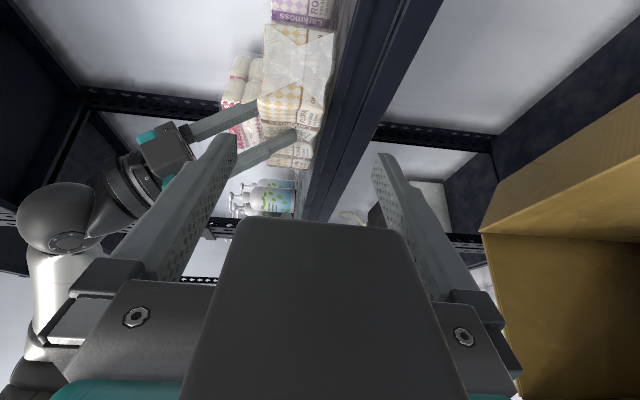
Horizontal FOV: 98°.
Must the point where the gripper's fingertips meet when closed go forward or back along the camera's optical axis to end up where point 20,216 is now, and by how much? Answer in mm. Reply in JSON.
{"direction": "forward", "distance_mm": 75}

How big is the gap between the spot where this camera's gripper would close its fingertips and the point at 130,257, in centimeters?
10.8

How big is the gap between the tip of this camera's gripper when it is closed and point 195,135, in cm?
19.0

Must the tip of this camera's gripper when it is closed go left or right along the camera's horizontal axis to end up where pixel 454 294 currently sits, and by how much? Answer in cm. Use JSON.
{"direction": "right", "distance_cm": 4.7}

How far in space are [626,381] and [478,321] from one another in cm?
62.7

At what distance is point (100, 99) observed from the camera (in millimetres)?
724

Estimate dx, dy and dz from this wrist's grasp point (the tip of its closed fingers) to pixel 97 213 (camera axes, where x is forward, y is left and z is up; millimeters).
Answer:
(90, 196, -38)

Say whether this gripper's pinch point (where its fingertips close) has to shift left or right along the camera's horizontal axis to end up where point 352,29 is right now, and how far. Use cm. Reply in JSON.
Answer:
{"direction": "right", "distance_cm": 3.1}

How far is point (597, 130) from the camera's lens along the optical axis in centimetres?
37.3

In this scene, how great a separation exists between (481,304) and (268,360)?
7.3 cm

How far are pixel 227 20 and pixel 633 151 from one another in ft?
2.182

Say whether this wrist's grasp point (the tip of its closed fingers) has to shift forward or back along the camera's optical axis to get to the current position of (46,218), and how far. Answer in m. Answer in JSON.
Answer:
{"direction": "forward", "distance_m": 0.074}

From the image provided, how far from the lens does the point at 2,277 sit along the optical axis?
1593 mm

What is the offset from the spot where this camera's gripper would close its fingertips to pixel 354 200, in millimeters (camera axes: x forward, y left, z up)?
(1189, -175, -28)

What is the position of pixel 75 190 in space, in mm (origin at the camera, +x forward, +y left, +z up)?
(260, 227, 9)

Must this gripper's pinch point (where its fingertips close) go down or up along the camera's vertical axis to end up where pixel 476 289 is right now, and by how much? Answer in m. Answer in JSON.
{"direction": "down", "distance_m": 0.054}

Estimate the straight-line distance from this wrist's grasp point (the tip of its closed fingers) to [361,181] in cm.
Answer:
103.1

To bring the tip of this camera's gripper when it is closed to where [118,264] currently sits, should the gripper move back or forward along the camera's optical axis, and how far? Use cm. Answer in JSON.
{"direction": "back", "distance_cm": 9.5}

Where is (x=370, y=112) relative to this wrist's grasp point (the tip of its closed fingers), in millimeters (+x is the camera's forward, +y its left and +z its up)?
(111, -58, 61)

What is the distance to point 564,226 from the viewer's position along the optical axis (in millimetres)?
473
